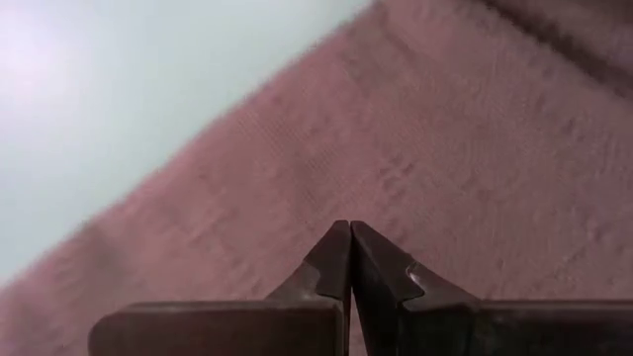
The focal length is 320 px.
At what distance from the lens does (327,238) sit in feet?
0.293

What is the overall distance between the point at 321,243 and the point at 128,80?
0.166 m

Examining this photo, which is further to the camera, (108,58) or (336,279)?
(108,58)

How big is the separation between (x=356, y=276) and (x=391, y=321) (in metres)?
0.026

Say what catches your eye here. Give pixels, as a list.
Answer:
- cloth [354, 158]

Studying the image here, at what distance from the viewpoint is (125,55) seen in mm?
188

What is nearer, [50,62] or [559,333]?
[559,333]

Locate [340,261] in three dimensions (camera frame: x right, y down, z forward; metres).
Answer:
(0.005, 0.019, 0.075)

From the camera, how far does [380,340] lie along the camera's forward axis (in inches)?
2.80

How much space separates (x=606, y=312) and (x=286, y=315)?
3.5cm

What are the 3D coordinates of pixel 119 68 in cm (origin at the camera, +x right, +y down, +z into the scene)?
(-11.8, -6.6, 18.7)

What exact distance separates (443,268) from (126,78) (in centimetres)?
19.4

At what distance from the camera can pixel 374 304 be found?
75mm

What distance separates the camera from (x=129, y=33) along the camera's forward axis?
192mm

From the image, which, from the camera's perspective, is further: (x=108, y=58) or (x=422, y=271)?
(x=108, y=58)

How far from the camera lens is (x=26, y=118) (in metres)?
0.194

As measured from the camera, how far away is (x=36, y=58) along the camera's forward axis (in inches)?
8.09

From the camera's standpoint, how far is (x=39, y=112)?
0.633 feet
